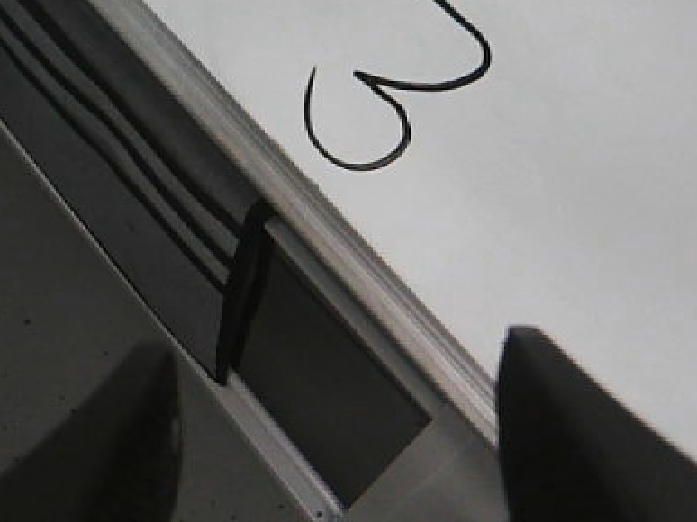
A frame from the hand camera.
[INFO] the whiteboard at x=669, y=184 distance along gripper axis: 160 mm.
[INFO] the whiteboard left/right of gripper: Right.
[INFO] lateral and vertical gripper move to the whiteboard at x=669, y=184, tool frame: Right by 104 mm, down by 36 mm.
